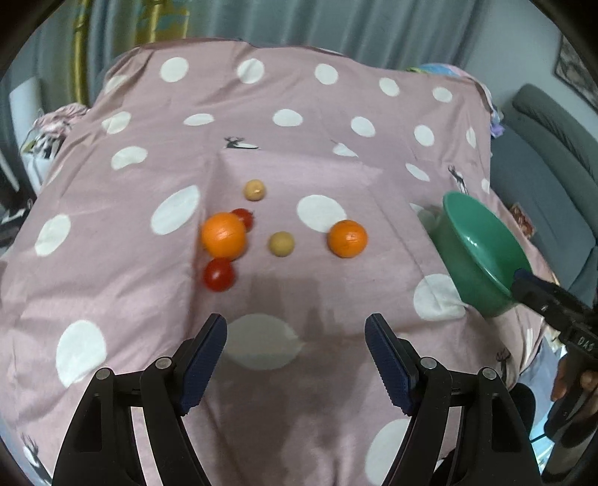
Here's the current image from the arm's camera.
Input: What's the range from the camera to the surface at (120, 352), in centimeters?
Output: Estimated at 13.4 cm.
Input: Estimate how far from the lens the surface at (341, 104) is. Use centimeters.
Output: That's 50.3 cm.
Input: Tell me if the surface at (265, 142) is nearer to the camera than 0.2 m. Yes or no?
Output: No.
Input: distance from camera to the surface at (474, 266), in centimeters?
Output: I'd say 20.0 cm.
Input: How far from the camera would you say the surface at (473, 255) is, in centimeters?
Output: That's 19.6 cm.
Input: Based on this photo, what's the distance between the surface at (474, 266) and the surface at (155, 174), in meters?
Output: It comes to 0.424 m.
